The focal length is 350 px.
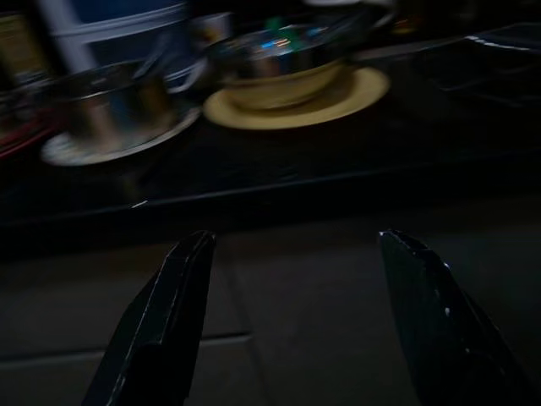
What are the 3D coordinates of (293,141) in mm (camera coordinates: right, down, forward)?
(21, -60, 361)

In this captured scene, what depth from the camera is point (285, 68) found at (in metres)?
0.361

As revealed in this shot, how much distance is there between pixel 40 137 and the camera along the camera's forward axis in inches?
17.71

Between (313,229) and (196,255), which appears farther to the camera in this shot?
(313,229)

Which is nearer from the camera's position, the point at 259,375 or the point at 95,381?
the point at 95,381

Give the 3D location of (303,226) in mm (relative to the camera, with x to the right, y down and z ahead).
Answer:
(28, 27, 335)

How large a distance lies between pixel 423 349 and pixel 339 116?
0.323 meters

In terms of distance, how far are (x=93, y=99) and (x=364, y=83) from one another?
315 mm

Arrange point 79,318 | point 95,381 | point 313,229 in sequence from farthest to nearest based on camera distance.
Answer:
point 79,318
point 313,229
point 95,381

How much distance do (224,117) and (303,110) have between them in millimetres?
95

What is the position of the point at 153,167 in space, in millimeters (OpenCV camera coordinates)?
(-128, -34, 365)

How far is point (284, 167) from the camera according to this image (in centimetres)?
31.7

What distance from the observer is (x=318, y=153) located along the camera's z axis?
13.00 inches

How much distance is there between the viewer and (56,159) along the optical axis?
400mm

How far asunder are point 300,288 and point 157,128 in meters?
0.247

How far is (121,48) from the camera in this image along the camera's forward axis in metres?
0.535

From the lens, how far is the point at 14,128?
439 millimetres

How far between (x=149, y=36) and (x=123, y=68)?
4.40 inches

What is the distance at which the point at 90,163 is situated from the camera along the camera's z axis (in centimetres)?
38.1

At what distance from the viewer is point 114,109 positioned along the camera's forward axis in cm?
37.5

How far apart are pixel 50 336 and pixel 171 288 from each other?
0.468 meters

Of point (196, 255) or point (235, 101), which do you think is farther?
point (235, 101)

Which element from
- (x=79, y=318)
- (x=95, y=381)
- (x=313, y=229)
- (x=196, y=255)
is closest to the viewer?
(x=95, y=381)
